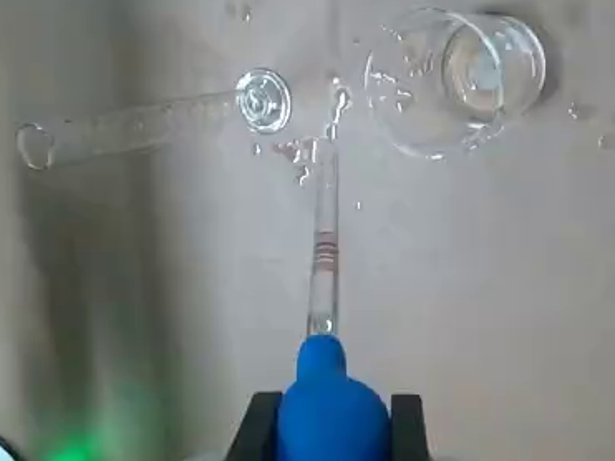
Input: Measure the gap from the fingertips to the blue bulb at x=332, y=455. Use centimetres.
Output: My estimate: 2.7 centimetres.
